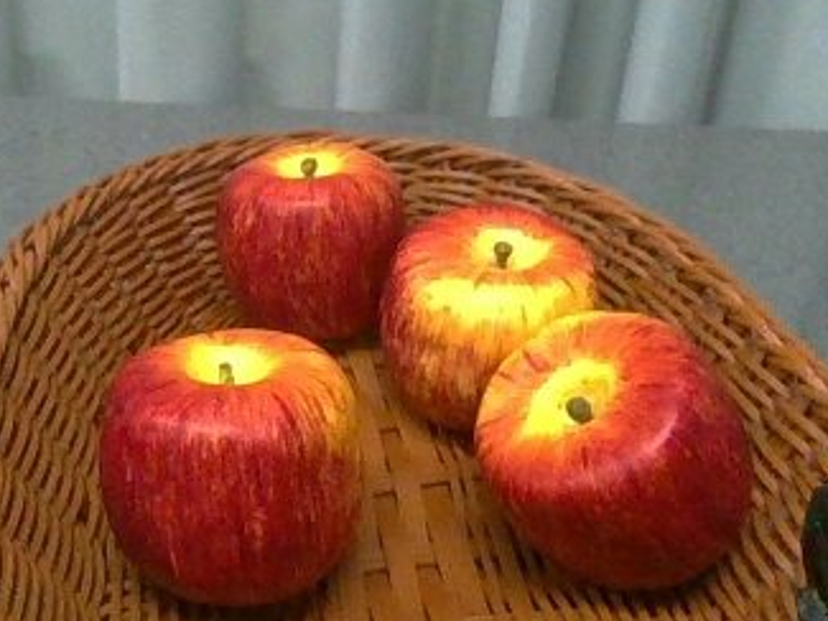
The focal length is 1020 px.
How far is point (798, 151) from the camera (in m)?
0.61
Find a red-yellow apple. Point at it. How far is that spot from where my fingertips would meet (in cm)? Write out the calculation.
Where the fingertips would meet: at (355, 506), depth ≈ 10.2 cm
Red-yellow apple: at (485, 276), depth ≈ 31.1 cm
Ahead = object depth − fingertip depth = 31.1 − 10.2 = 20.9 cm
Right of the fingertips ≈ 5.8 cm
Down from the fingertips ≈ -2.6 cm
Distance = √(ahead² + right² + down²) = √(20.9² + 5.8² + (-2.6)²) = 21.8 cm
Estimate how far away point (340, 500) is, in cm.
24.8
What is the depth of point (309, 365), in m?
0.26
